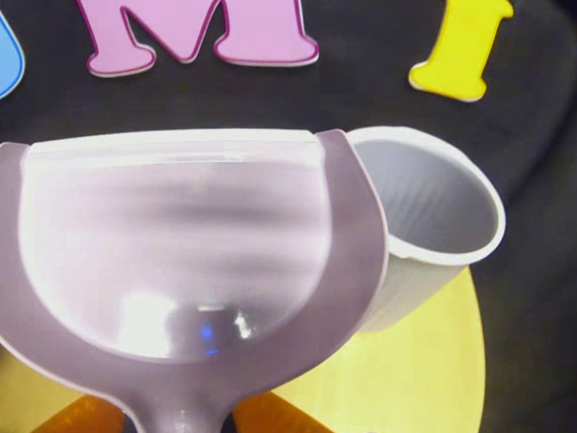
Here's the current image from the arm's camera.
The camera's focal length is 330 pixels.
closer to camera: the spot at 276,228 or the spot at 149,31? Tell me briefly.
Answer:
The nearer one is the spot at 276,228.
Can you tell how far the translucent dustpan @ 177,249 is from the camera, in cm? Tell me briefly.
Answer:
The depth is 15 centimeters.
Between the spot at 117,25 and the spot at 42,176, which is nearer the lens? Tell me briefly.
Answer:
It's the spot at 42,176.
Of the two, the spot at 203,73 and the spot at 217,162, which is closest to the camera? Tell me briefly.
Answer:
The nearer one is the spot at 217,162.
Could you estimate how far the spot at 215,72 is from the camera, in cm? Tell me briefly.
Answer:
The depth is 41 centimeters.
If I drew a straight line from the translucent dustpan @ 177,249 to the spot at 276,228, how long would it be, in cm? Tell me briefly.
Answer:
Estimated: 5 centimeters.
